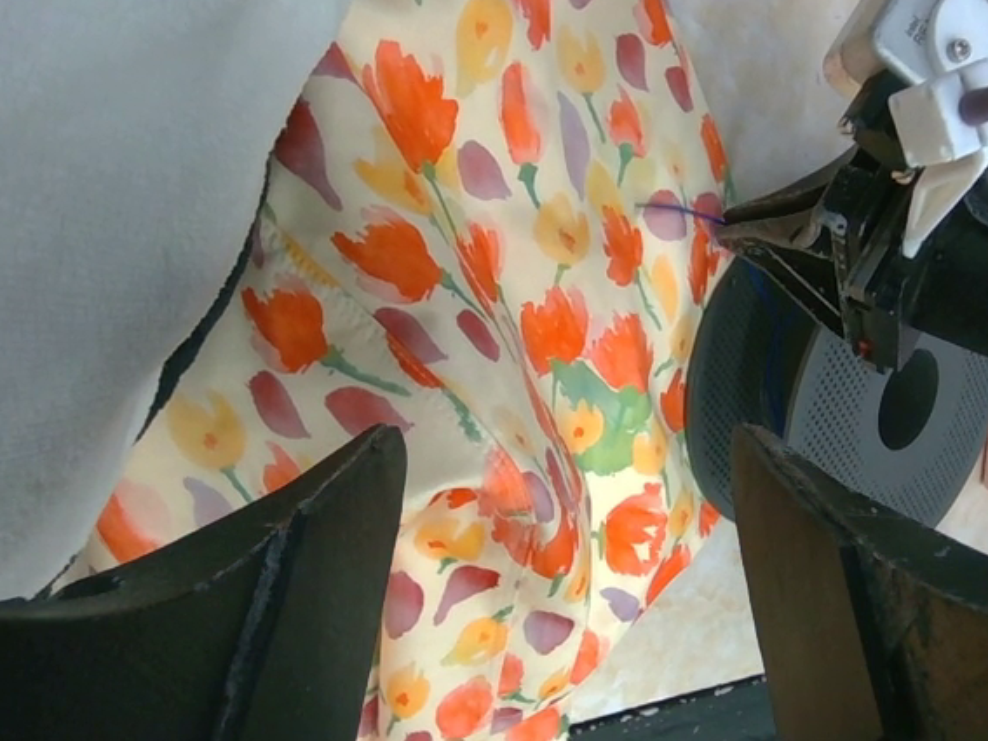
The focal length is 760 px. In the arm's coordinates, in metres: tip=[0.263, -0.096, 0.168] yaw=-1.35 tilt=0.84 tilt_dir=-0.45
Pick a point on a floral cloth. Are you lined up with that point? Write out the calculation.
Floral cloth: pixel (469, 299)
Spot straight below the gripper: (408, 343)
Offset right in the picture ≈ 0.024 m
Offset up in the picture ≈ 0.009 m
Picture right, in the arm's axes = (cos(yaw), sin(yaw)) = (cos(-1.35), sin(-1.35)) = (0.219, -0.976)
Picture up, in the arm's axes = (-sin(yaw), cos(yaw)) = (0.976, 0.219)
Move = offset right × picture right + offset up × picture up = 0.024 × (0.219, -0.976) + 0.009 × (0.976, 0.219) = (0.014, -0.021) m
Target = tip + move = (0.263, -0.096) + (0.014, -0.021) = (0.277, -0.117) m
Length of the move = √(0.014² + (-0.021)²) = 0.025 m
Lined up (within 0.02 m)? 0.025 ≥ 0.02, so no
